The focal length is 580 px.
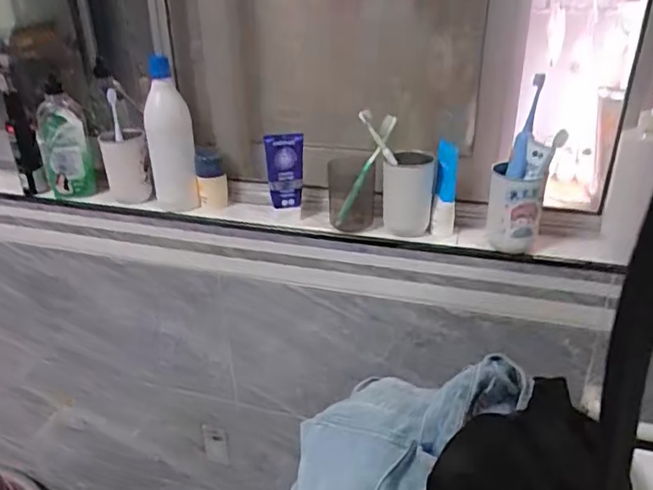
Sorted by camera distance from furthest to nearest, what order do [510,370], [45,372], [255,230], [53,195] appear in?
1. [45,372]
2. [53,195]
3. [255,230]
4. [510,370]

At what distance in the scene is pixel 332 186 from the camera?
1.07 metres

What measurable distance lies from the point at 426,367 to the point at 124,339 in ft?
2.10

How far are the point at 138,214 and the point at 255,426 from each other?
0.50 metres

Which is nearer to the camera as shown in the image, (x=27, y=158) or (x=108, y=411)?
(x=27, y=158)

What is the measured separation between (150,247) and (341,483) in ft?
1.99

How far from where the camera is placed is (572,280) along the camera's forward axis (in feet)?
2.78

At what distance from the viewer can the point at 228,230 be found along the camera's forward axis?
1015 millimetres

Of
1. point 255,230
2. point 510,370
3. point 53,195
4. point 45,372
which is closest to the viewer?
point 510,370

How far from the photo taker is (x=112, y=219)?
1086mm

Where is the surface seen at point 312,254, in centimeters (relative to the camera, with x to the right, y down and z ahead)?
(-2.4, 1.6, 97.1)

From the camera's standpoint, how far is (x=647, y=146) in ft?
2.46

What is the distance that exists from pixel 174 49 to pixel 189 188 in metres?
0.24

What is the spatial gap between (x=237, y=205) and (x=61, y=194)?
0.33m

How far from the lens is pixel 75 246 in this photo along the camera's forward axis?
115.1 cm

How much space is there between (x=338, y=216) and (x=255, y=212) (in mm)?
148

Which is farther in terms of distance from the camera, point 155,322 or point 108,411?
point 108,411

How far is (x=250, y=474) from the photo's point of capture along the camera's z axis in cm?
128.3

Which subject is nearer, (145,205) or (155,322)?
(145,205)

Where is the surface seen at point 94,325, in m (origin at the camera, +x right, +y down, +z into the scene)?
(-0.495, 0.173, 1.231)

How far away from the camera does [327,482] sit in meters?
0.67

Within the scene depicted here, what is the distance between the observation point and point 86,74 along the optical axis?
111.0cm

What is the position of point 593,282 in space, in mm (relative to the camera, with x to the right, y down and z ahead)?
(388, 55, 839)
